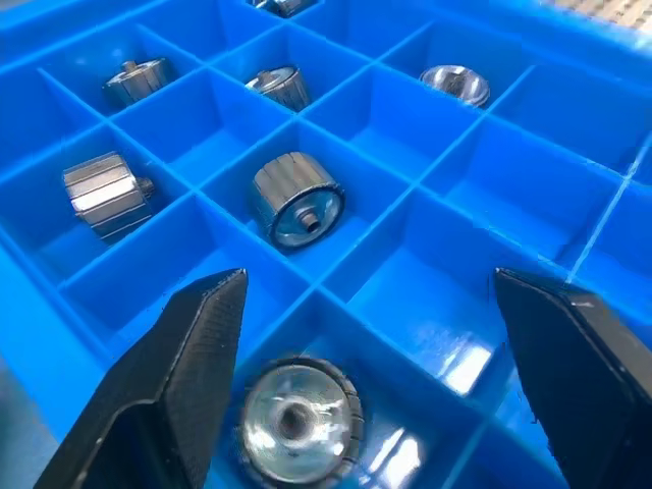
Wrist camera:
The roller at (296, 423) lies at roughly 11.0 centimetres from the camera.
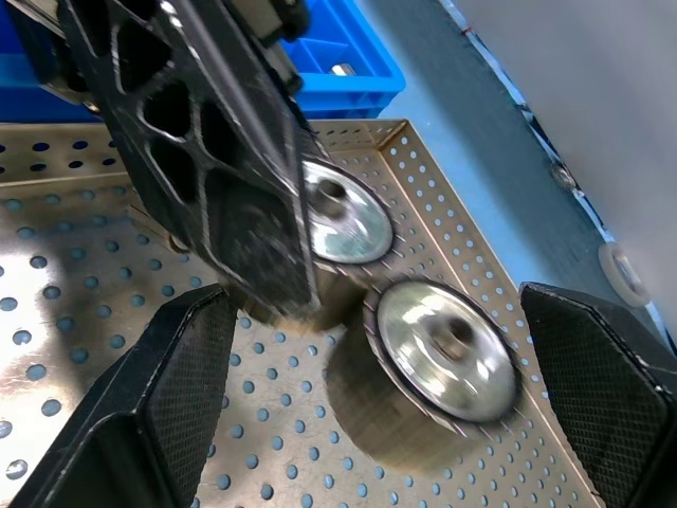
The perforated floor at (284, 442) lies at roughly 19.7 centimetres from the camera.
